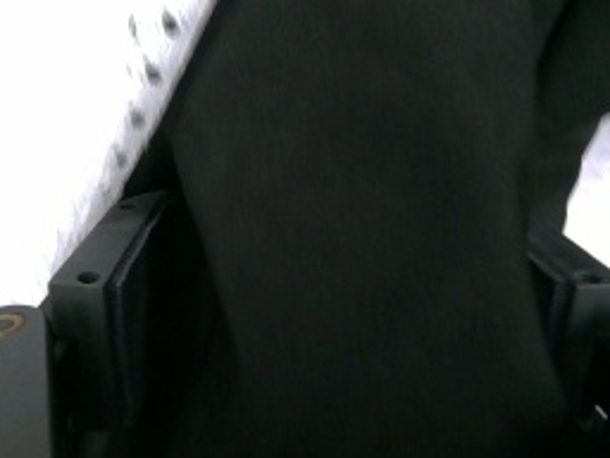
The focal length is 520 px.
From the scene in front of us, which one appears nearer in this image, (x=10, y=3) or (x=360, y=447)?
(x=360, y=447)

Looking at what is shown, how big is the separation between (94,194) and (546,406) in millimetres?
111

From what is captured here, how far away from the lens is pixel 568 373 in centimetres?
7.6

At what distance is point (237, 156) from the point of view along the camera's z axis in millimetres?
77

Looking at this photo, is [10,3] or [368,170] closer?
[368,170]

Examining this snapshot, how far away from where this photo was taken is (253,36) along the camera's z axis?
0.254 ft

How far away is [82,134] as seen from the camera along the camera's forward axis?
0.137 metres

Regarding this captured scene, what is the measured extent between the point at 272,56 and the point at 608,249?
0.397ft

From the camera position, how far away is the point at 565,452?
0.071m

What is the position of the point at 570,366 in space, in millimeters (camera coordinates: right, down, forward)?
(38, 20, 76)

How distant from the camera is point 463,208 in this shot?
0.238 ft

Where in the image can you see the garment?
(358, 232)

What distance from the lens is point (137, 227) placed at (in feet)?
0.281

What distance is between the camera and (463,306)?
72 millimetres

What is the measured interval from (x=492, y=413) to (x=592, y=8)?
92mm

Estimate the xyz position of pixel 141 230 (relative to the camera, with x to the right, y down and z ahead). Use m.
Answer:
(-0.027, 0.000, 0.085)
